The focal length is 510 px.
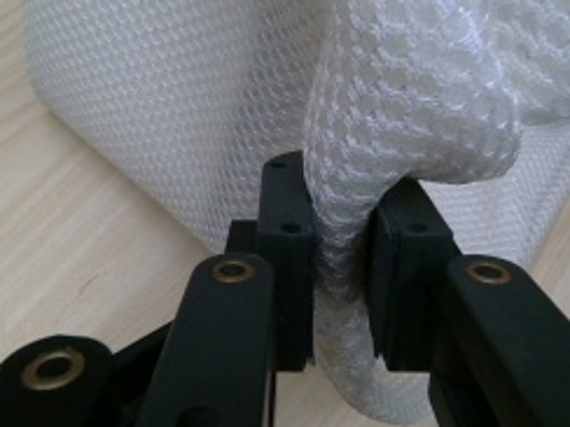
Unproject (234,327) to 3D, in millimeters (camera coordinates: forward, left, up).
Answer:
(64, 6, -14)

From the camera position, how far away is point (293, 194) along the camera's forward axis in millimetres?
92

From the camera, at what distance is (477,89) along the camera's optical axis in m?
0.079

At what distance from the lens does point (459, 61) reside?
0.077m

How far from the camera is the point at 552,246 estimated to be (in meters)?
0.206

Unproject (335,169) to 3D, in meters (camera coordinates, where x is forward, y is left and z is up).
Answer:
(0.087, -0.009, 0.008)

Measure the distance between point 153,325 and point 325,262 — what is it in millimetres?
108

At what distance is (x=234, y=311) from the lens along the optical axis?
6.6cm

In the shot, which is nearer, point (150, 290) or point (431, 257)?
point (431, 257)

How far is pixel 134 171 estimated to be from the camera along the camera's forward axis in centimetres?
17.9

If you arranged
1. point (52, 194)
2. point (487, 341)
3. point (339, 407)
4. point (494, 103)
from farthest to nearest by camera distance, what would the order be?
point (52, 194) → point (339, 407) → point (494, 103) → point (487, 341)

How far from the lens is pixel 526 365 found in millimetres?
56

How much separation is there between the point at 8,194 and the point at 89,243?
40 millimetres

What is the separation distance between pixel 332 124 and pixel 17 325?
0.497ft

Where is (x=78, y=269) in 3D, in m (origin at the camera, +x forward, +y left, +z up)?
(0.191, 0.077, -0.021)

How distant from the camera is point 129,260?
0.194 metres

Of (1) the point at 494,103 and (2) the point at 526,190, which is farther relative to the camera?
(2) the point at 526,190

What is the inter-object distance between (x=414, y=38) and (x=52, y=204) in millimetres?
168

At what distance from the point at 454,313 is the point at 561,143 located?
178 millimetres

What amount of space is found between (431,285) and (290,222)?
25 millimetres

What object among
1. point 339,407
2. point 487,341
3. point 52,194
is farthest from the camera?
point 52,194

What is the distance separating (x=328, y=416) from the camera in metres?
0.177

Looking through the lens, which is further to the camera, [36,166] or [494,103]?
[36,166]
